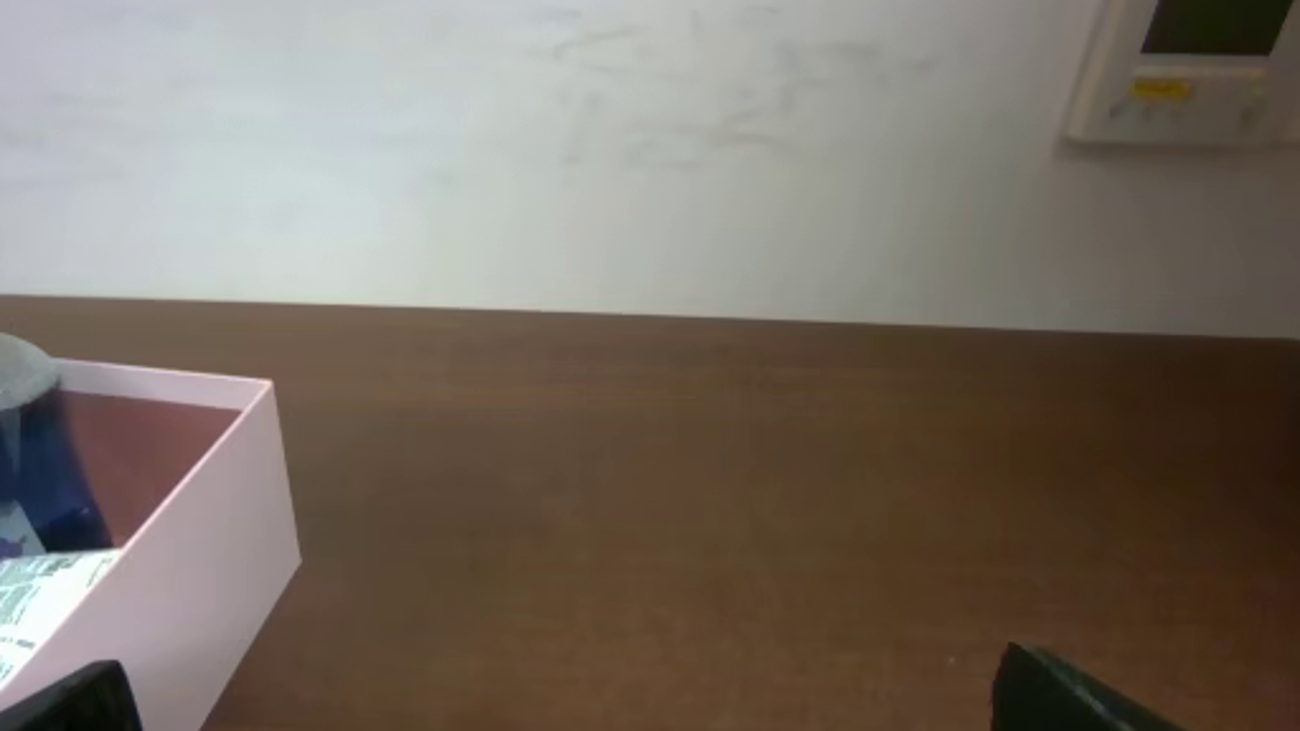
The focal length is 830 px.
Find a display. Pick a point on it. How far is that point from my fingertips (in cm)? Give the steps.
Where the fingertips would meet: pixel (531, 705), depth ≈ 9.5 cm
Display: pixel (1214, 41), depth ≈ 50.5 cm
Ahead = object depth − fingertip depth = 50.5 − 9.5 = 41.0 cm
Right of the fingertips ≈ 42.2 cm
Down from the fingertips ≈ -25.8 cm
Total distance = √(ahead² + right² + down²) = √(41.0² + 42.2² + (-25.8)²) = 64.2 cm
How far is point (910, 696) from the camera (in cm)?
31.2
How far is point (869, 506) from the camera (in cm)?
41.8
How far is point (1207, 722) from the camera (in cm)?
30.5
